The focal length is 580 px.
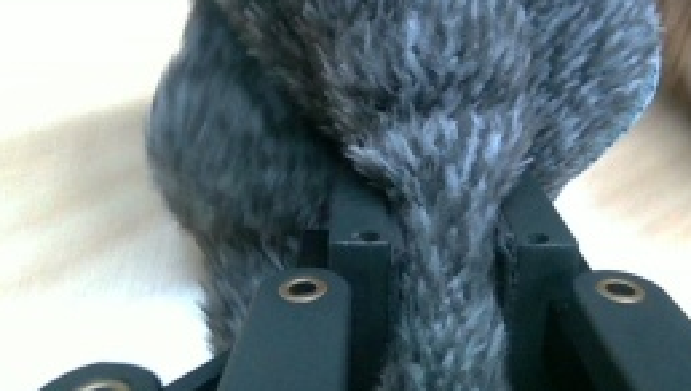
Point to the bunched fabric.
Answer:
(432, 293)

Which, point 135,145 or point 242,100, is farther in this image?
point 135,145

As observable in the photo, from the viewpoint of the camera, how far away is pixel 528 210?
0.088m

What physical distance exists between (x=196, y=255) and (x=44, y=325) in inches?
1.32

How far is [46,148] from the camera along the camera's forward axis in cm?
14.6

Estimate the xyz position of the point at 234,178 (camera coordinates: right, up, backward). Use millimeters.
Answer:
(-19, 3, -105)

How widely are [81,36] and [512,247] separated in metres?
0.140

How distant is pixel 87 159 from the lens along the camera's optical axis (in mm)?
147

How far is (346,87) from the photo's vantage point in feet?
0.292

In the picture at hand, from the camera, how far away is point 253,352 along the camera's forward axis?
66 mm

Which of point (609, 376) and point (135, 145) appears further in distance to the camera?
point (135, 145)

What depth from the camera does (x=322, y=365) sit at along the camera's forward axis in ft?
0.206

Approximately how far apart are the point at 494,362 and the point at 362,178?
36mm

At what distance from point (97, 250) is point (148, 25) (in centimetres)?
6.9

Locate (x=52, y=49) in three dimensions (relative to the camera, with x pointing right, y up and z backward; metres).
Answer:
(-0.078, 0.039, -0.162)

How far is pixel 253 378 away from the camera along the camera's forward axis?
62 millimetres

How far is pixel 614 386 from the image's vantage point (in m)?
0.060

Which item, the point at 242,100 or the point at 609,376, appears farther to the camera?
the point at 242,100
